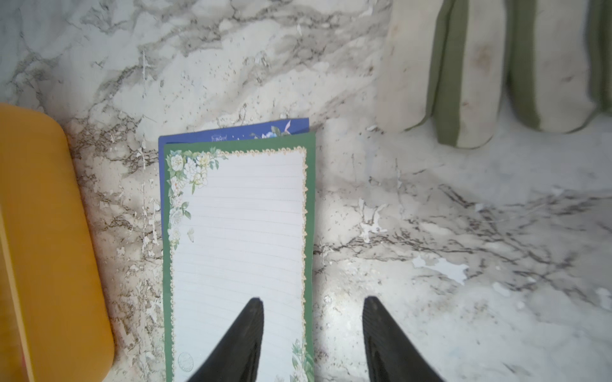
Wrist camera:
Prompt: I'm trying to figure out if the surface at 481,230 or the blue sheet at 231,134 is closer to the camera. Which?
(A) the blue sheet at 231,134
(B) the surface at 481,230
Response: (B) the surface at 481,230

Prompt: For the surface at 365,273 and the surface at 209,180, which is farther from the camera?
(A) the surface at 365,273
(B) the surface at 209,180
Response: (B) the surface at 209,180

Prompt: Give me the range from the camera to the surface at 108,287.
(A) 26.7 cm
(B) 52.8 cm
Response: (A) 26.7 cm

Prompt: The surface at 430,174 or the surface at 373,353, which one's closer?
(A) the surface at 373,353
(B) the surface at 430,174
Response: (A) the surface at 373,353

